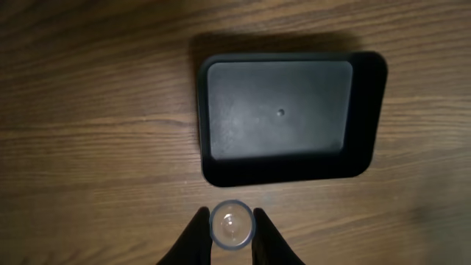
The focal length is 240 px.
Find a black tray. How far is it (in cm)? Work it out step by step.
Position in the image: (290, 104)
Edge pixels: (200, 120), (378, 118)
Size in the image = sqrt((378 - 200)^2 + (120 - 118)^2) = 178 px
Physical size ≈ 18.5 cm
Distance = focal length * physical size / size in the image = 240 * 18.5 / 178 = 24.9 cm
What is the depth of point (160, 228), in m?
0.30
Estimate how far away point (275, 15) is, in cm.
24.1
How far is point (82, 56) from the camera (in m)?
0.23
